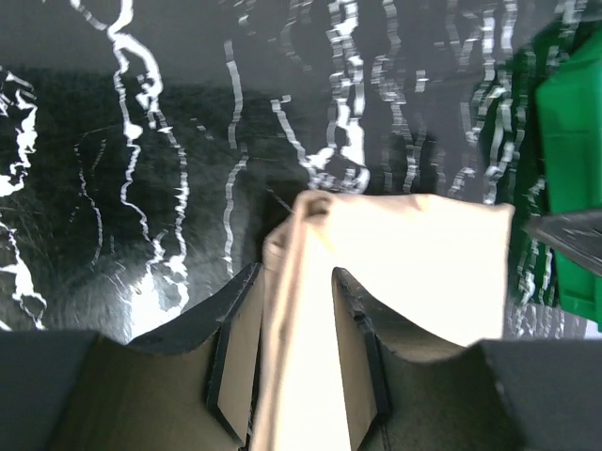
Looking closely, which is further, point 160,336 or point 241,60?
point 241,60

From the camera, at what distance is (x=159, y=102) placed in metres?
0.173

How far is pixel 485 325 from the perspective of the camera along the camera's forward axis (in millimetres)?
305

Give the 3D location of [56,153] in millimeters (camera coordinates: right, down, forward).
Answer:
(-103, -32, 153)

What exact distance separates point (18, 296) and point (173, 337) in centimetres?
12.1

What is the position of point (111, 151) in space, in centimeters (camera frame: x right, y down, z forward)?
(-8.6, -3.5, 16.5)

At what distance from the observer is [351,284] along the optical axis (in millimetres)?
123

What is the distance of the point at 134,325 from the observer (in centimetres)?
18.4

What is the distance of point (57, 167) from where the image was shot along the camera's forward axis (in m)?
0.154

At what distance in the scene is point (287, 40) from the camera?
0.681 feet

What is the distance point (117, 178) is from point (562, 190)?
1.536 ft

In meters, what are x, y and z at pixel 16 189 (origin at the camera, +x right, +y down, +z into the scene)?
(-0.116, -0.016, 0.147)

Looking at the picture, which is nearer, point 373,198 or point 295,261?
point 295,261

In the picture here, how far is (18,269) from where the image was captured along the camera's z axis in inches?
5.97

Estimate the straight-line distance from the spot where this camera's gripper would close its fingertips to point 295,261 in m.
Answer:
0.055

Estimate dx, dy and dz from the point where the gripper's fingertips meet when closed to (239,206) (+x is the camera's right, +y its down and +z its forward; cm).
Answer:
(-3.4, -3.2, 5.8)

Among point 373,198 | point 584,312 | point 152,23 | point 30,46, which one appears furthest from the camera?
point 584,312

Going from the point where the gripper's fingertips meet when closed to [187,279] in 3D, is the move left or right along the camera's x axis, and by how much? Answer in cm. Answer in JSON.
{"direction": "left", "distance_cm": 5.9}

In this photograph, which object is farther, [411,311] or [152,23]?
[411,311]

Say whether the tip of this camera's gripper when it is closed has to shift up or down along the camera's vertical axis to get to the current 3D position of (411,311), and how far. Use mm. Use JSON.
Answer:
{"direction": "down", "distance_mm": 40}

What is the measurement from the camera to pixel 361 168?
0.258 meters

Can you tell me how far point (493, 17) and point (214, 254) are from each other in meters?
0.321

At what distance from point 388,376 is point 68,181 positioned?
15.7 cm

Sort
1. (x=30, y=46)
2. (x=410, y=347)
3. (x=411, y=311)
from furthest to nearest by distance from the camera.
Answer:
(x=411, y=311) → (x=30, y=46) → (x=410, y=347)

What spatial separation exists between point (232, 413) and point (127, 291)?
0.366 ft

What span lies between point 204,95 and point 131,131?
0.133ft

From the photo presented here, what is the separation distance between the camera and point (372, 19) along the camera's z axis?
24.2 cm
